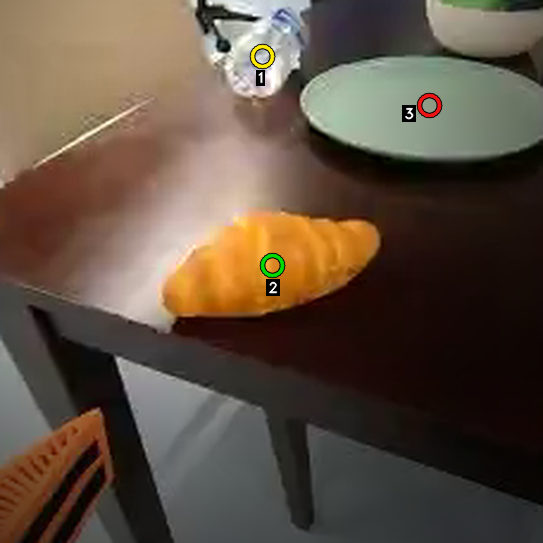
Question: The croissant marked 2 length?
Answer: 4.7 in

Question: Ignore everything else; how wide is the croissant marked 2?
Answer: 2.5 in

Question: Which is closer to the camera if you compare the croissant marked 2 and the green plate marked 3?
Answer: the croissant

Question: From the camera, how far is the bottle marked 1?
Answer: 23.4 in

